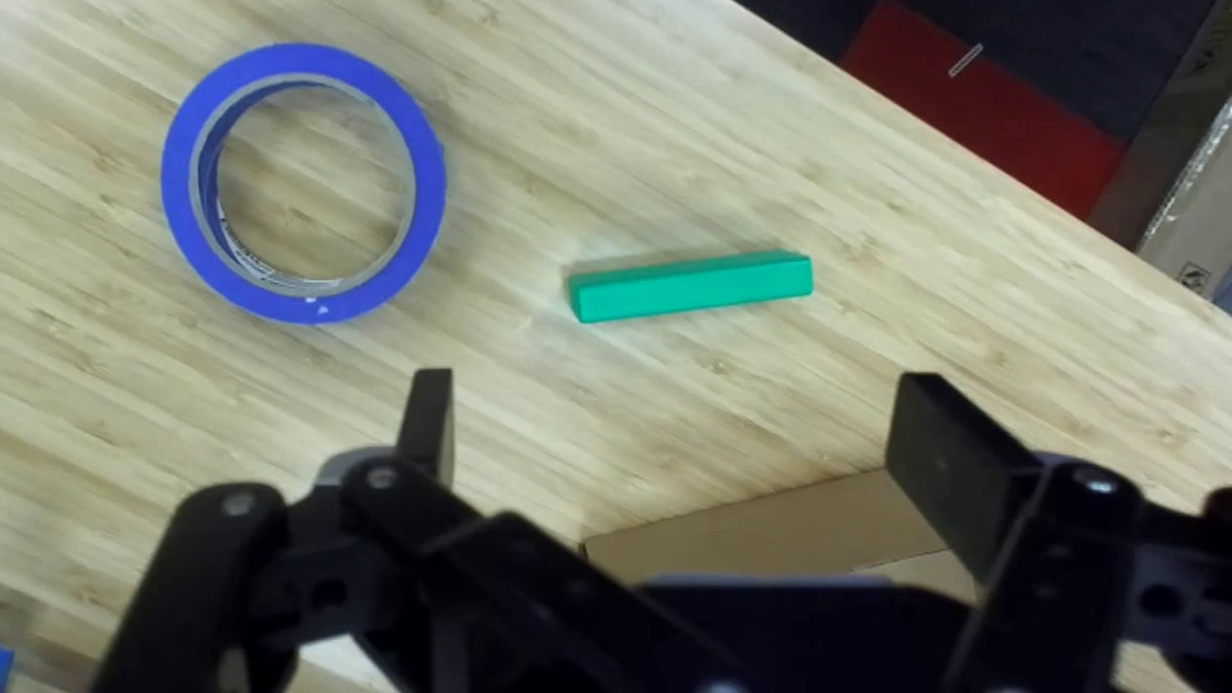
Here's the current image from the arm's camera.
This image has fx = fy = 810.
gripper aperture needed for the blue masking tape at column 428, row 176?
Answer:
0.102 m
For this image, determine the depth of the blue masking tape at column 428, row 176.
Answer:
0.297 m
Estimate how far from the lens the green block at column 691, row 288 is.
Answer:
0.306 m
